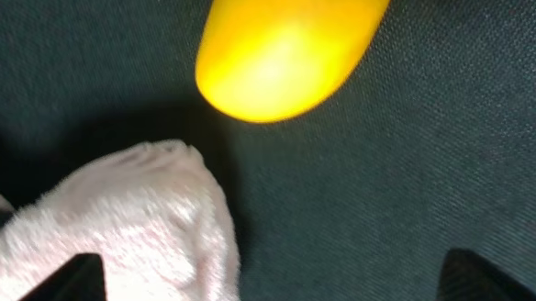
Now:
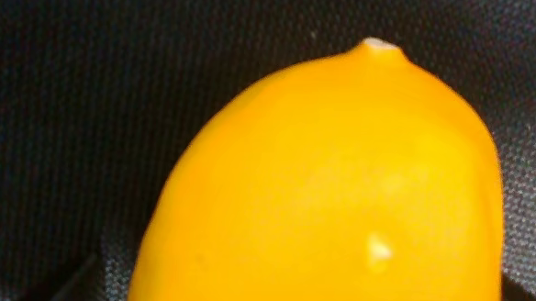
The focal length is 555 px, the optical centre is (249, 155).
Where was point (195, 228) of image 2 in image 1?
out of view
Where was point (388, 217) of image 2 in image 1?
out of view
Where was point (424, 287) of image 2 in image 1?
out of view
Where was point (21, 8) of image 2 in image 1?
out of view
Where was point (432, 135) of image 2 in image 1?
out of view
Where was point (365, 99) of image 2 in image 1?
out of view
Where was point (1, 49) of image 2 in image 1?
out of view
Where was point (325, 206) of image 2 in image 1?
out of view
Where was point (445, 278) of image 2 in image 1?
out of view
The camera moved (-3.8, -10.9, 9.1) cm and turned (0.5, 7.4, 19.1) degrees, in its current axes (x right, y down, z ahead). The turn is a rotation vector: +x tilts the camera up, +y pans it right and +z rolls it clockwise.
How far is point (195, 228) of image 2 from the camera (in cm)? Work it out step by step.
In image 1: out of view, so can't triangulate
Depth by eye: about 7.9 cm
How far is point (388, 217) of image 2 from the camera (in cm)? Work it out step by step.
In image 1: out of view, so can't triangulate
Depth by eye: about 7.4 cm
